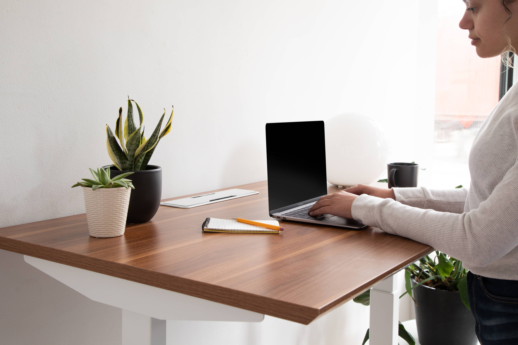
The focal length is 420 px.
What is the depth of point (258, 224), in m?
0.88
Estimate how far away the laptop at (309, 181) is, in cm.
104.5
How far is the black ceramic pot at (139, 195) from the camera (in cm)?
89.9
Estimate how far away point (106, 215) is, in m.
0.79
